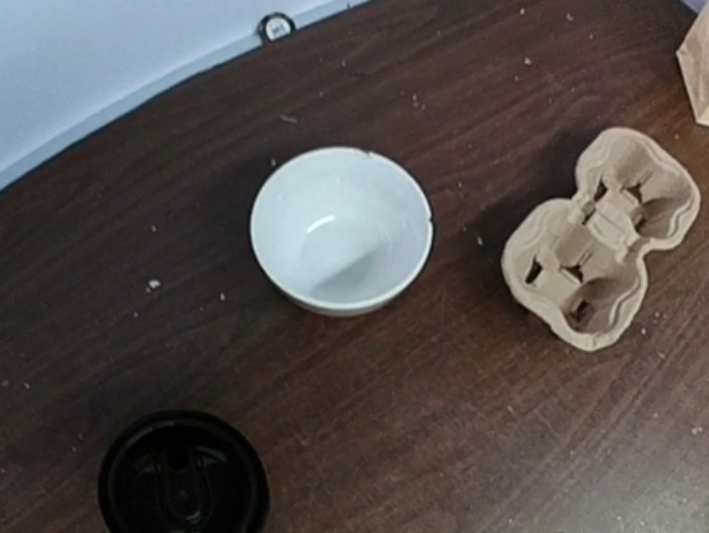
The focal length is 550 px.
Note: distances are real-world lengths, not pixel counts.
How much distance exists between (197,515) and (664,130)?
20.99 inches

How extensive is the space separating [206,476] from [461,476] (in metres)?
0.167

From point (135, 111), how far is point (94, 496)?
13.16 inches

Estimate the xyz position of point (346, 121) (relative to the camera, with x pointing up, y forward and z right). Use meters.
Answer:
(0.127, 0.466, -0.007)

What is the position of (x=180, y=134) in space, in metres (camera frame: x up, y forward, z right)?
(0.117, 0.456, -0.153)

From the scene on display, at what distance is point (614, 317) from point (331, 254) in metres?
0.206

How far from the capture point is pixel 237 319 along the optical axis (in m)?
0.384

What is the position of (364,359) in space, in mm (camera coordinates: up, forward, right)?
(-65, 374, 7)

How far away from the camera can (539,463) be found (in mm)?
346

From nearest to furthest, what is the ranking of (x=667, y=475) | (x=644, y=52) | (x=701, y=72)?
1. (x=667, y=475)
2. (x=701, y=72)
3. (x=644, y=52)

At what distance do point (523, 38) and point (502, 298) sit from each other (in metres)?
0.305

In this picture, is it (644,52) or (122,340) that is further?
(644,52)

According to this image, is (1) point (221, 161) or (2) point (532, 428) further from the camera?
(1) point (221, 161)

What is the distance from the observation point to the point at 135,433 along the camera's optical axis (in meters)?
0.268

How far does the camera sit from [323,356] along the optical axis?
1.229 ft

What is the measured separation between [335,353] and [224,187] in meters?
0.164

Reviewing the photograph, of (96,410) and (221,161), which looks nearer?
(96,410)

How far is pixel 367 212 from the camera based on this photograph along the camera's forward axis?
1.286 ft

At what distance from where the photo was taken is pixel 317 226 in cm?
39.4

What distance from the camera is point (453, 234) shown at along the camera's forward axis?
0.421 metres

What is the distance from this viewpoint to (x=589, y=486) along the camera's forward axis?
1.110ft

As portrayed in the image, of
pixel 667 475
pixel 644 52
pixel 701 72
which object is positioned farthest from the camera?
pixel 644 52

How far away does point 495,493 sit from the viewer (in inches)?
13.26
